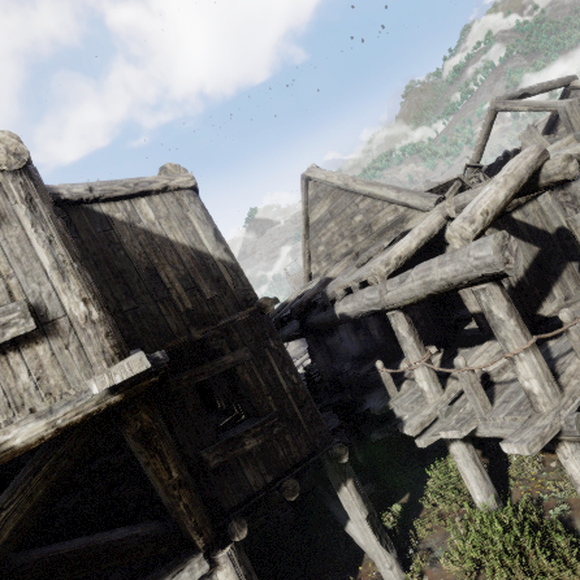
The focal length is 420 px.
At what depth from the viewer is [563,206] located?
641cm

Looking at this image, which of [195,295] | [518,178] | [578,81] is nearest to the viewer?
[518,178]

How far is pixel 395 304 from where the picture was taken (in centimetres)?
733

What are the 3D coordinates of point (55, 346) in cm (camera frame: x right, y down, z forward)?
(-225, 53, 427)

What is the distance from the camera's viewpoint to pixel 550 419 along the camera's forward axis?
16.2ft

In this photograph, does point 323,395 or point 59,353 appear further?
point 323,395

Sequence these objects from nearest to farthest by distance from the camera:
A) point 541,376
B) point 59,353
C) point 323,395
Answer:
1. point 59,353
2. point 541,376
3. point 323,395

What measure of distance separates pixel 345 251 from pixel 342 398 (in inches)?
182

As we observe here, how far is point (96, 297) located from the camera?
178 inches

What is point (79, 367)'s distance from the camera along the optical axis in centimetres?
430

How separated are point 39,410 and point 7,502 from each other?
43.5 inches

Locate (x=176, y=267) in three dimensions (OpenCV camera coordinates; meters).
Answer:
(-1.86, -0.40, 7.10)

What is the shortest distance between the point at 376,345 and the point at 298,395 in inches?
209

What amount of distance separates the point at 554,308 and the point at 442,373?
105 inches

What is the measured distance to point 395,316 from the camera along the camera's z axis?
25.1 feet

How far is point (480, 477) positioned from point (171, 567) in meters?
5.14

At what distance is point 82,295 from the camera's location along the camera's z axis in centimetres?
440

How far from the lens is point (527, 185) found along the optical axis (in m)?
6.66

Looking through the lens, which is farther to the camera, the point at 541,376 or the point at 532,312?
the point at 532,312

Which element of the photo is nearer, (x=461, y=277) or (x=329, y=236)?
(x=461, y=277)

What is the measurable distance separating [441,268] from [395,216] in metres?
4.29

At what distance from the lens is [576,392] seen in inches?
200

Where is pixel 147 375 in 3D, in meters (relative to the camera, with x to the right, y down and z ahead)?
(-1.40, 0.84, 4.34)
